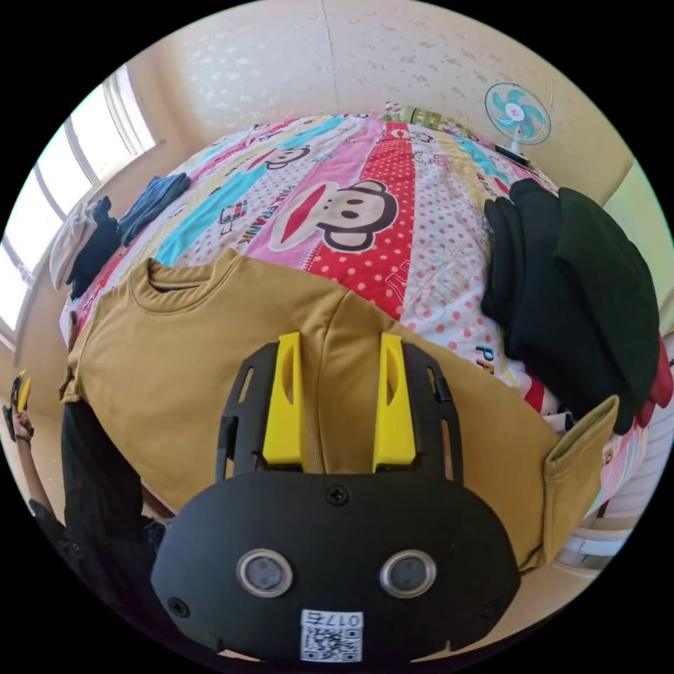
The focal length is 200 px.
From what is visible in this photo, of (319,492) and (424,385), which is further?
(424,385)

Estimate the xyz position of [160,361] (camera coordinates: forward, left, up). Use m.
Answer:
(0.146, 0.173, -0.017)

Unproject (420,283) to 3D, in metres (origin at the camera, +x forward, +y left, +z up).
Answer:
(0.175, -0.079, 0.059)

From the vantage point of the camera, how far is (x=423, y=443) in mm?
62

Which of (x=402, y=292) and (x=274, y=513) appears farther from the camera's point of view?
(x=402, y=292)

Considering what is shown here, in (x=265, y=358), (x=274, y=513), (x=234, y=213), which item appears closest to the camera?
(x=274, y=513)

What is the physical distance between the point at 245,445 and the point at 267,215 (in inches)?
12.21

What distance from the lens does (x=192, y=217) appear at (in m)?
0.277

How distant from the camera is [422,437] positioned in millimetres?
64

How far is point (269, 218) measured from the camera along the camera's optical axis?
0.249 m

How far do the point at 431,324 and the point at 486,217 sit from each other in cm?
24.7

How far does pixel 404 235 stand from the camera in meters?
0.206

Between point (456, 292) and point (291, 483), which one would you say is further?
point (456, 292)

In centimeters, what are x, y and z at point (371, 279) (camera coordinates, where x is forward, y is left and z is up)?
(17.9, -3.2, 6.2)

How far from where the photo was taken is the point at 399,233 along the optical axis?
0.208m

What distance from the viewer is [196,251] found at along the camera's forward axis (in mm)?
230

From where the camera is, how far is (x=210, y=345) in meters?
0.146

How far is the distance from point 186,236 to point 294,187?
210mm

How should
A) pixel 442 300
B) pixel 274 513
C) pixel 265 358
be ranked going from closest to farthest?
pixel 274 513
pixel 265 358
pixel 442 300

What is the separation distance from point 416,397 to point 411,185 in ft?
1.159

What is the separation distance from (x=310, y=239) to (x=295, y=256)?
0.033m

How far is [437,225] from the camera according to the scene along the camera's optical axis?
21.2 centimetres

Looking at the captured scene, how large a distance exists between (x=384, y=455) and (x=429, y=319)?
0.128 m
